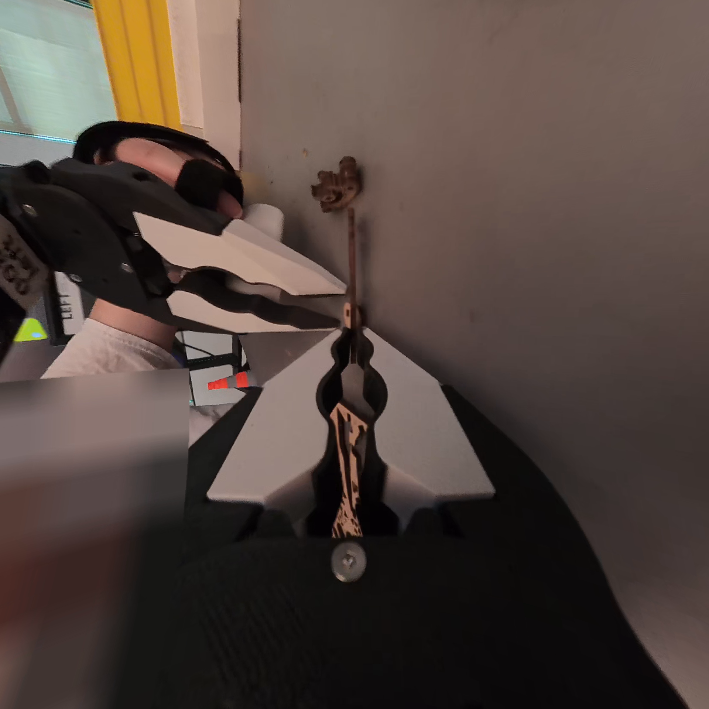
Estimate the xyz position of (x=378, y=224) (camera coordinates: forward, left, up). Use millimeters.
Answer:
(136, -11, 59)

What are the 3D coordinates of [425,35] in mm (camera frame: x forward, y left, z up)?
(99, -24, 106)

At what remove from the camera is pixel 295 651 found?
41 mm

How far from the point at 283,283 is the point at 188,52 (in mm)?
421

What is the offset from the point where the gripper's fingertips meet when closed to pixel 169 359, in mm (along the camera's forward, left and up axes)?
(282, 270, -21)

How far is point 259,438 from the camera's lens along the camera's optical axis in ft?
0.254

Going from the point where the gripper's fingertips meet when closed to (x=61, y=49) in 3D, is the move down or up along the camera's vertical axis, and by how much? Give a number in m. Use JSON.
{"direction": "up", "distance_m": 1.783}

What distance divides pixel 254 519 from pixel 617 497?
0.087 meters

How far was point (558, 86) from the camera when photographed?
71 mm

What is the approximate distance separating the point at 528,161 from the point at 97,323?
0.490 m

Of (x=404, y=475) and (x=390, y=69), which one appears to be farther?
(x=390, y=69)

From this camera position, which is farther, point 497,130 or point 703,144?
point 497,130

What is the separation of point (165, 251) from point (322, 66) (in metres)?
0.124

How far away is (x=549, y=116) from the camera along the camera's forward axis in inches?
2.87

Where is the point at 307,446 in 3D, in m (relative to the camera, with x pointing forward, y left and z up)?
(0.075, 0.012, -0.023)

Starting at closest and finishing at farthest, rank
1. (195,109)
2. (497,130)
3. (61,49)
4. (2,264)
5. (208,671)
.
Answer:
(208,671), (497,130), (2,264), (195,109), (61,49)

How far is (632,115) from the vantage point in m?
0.061

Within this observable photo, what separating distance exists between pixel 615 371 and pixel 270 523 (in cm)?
8.4

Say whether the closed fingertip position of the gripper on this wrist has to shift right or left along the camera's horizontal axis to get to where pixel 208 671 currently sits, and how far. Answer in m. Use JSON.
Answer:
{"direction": "left", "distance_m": 0.018}

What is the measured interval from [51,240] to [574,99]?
0.223 m

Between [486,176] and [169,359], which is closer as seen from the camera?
[486,176]

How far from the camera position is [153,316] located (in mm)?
192

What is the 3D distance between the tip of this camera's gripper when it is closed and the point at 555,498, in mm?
109

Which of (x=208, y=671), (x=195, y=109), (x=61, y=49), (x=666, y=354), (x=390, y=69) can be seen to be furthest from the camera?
(x=61, y=49)

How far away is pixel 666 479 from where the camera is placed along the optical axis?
0.066 meters

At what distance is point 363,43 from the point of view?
0.410 feet

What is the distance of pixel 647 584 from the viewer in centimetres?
7.2
